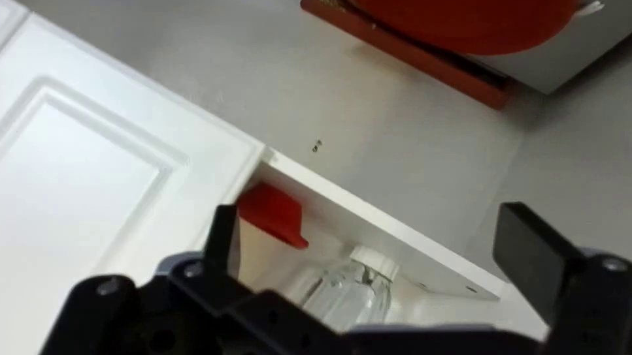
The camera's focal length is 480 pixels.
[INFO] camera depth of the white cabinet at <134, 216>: 50.9cm
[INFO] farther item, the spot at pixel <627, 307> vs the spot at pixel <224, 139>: the spot at pixel <224, 139>
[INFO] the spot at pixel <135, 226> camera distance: 50.9cm
